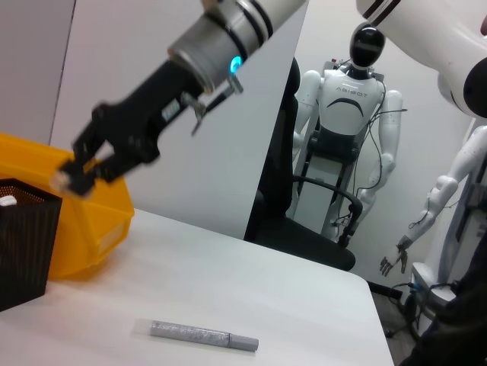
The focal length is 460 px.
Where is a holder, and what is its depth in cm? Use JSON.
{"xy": [23, 235], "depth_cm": 44.3}
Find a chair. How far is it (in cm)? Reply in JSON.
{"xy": [305, 228], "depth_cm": 218.1}
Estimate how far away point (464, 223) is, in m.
2.449
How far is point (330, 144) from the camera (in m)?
2.495
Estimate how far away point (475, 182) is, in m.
2.362
